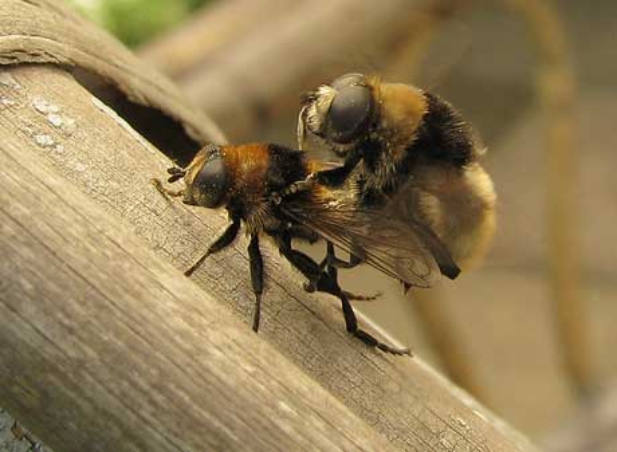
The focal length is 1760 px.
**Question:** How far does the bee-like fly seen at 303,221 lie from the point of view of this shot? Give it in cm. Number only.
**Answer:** 8.7

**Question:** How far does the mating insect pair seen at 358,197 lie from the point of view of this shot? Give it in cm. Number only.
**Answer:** 8.8

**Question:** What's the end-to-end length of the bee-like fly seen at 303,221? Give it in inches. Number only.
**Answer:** 0.5

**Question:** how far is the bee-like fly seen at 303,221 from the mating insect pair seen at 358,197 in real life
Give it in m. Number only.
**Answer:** 0.003

